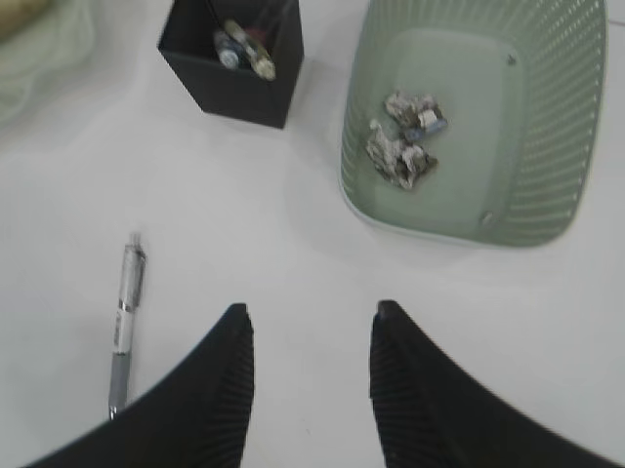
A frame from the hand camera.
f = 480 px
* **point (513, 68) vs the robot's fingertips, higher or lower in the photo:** higher
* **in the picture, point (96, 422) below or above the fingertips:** below
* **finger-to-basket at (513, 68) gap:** 0.353m
